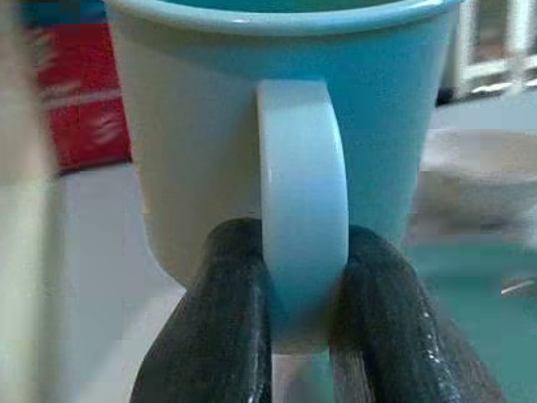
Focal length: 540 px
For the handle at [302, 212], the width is 1.3 cm.
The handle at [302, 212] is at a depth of 7.9 cm.
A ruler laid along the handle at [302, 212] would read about 4.4 cm.
